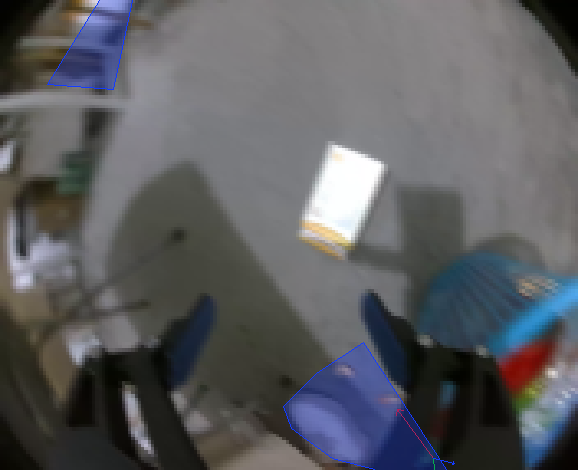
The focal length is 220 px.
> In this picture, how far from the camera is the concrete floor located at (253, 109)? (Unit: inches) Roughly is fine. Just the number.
12
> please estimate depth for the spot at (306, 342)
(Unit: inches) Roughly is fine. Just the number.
14
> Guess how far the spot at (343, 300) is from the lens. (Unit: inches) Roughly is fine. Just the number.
12
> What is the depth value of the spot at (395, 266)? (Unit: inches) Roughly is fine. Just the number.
11
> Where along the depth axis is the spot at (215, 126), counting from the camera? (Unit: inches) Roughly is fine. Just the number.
14
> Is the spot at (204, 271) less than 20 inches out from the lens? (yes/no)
yes
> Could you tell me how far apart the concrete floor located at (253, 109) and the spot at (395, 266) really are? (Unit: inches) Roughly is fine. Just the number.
13
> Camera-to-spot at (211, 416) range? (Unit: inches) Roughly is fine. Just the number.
25
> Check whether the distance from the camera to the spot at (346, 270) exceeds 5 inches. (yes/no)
yes
